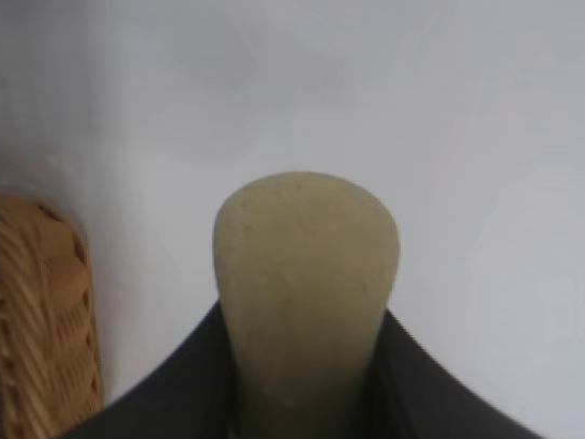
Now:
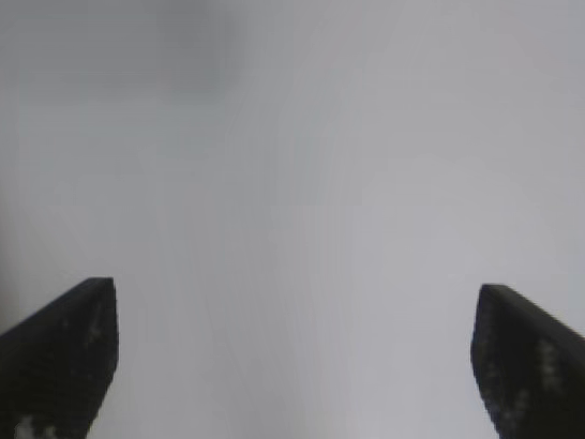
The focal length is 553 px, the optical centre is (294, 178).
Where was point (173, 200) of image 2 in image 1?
[317, 131]
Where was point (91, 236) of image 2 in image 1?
[220, 164]
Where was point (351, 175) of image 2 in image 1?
[544, 117]
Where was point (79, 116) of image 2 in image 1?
[222, 21]
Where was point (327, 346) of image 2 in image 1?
[484, 329]
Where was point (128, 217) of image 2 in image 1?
[263, 147]
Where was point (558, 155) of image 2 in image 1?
out of view
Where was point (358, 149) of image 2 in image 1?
[557, 85]
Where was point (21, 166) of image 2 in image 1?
[152, 76]
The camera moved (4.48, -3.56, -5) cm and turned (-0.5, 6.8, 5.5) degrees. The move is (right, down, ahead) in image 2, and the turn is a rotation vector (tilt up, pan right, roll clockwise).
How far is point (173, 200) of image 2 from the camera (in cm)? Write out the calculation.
Same point in image 1: (317, 131)
Lens distortion: small
With the camera's turn undone = (317, 131) rotated by (0.5, -6.8, -5.5) degrees = (246, 127)
Parallax in x = 246 − 173 = 73 px
Pixels from centre = 246 − 294 = -48 px
Depth = (focal length × move right − pixels from centre × move ahead) / parallax = (553 × 4.48 − (-48) × (-5)) / 73 = (2477.44 − 240) / 73 = 2237.44 / 73 = 30.6 cm
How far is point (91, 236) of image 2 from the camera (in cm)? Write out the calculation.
Same point in image 1: (220, 164)
Lens distortion: small
With the camera's turn undone = (220, 164) rotated by (0.5, -6.8, -5.5) degrees = (151, 169)
Parallax in y = 169 − 236 = -67 px
Pixels from centre = 169 − 178 = -9 px
Depth = (focal length × move down − pixels from centre × move ahead) / parallax = (553 × (-3.56) − (-9) × (-5)) / (-67) = (-1968.68 − 45) / (-67) = -2013.68 / (-67) = 30.1 cm
